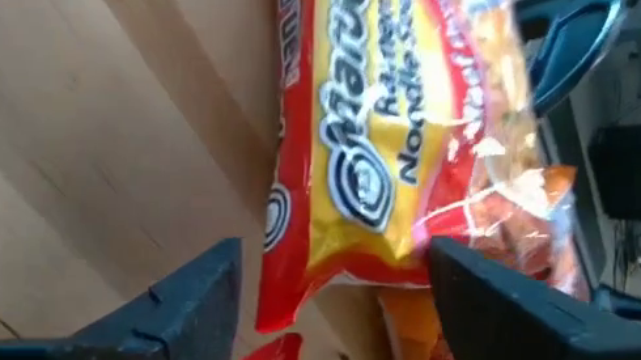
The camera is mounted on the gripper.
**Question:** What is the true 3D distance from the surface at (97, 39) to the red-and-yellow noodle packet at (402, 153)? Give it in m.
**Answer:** 0.084 m

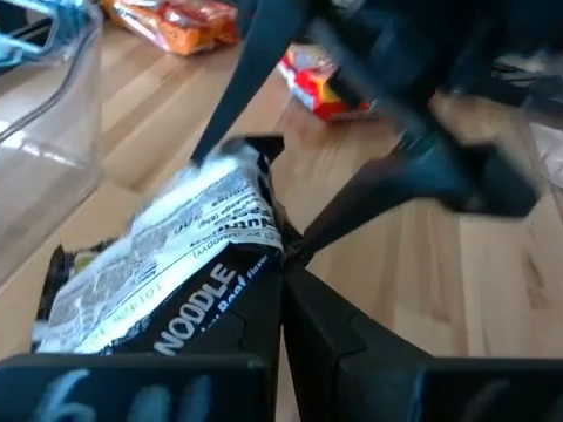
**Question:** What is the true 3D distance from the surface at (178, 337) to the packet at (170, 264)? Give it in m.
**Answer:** 0.027 m

